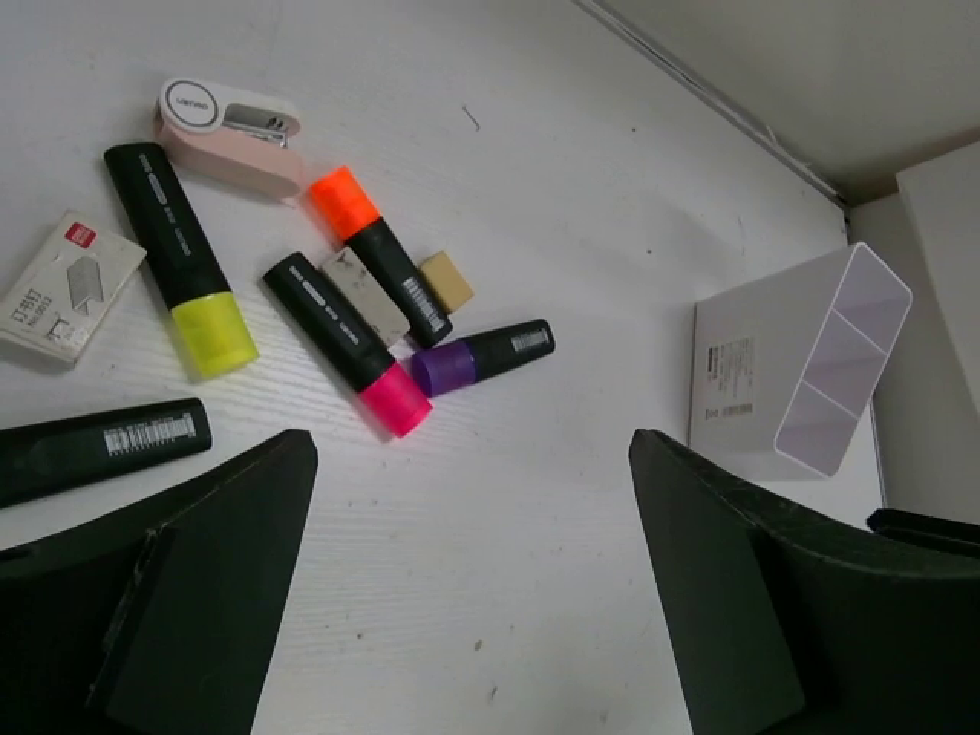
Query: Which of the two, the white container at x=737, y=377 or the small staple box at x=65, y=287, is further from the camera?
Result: white container
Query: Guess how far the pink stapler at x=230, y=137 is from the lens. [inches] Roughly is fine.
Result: 11
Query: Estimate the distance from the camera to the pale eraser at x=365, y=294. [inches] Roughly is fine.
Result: 12
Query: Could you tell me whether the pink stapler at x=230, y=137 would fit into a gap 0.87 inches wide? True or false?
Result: False
